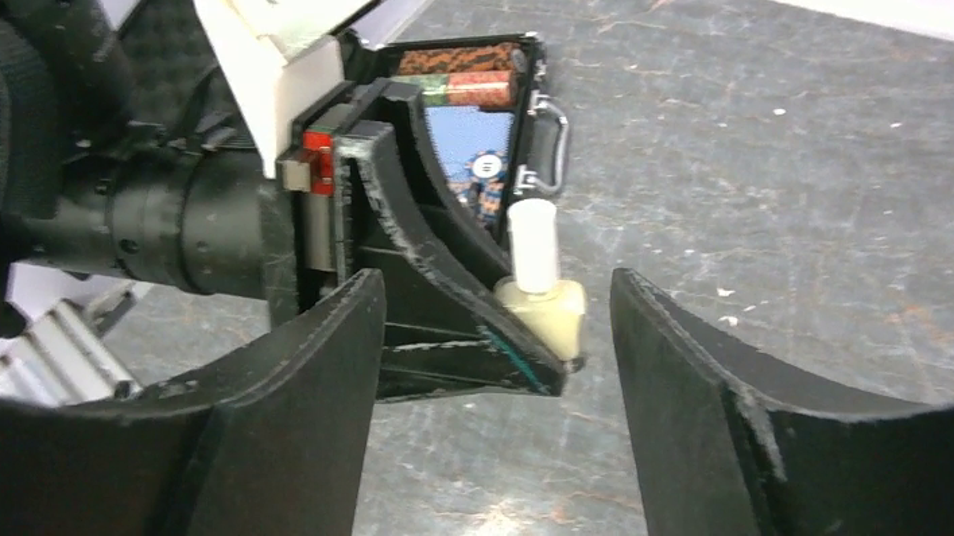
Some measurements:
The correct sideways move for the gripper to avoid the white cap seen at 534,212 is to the left.
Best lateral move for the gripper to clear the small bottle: left.
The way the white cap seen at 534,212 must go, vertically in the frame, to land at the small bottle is down.
